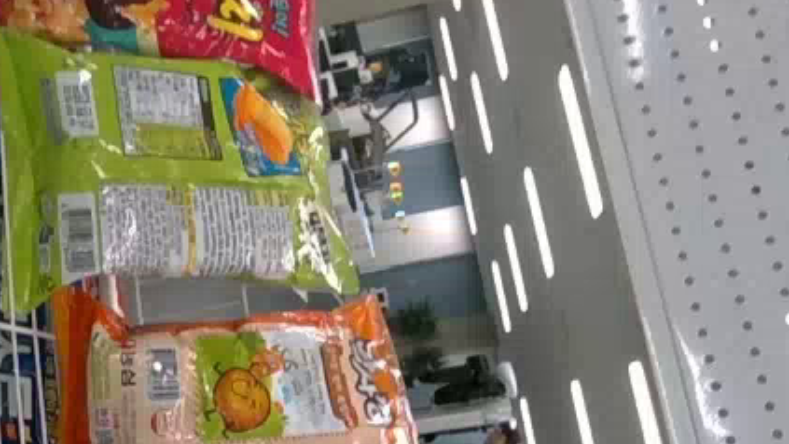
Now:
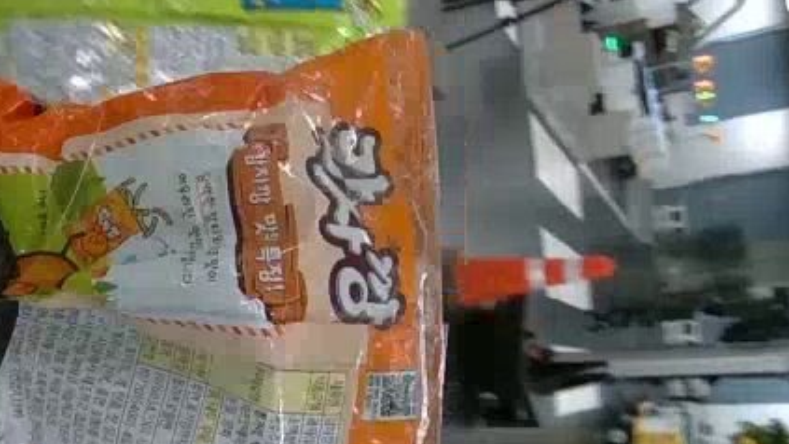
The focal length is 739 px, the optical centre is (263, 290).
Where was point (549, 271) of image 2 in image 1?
hidden
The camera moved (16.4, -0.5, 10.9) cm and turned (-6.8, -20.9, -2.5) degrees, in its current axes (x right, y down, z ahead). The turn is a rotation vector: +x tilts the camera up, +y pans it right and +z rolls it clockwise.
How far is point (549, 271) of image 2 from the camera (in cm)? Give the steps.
Match in image 1: hidden, so can't triangulate
Depth ≈ 329.9 cm
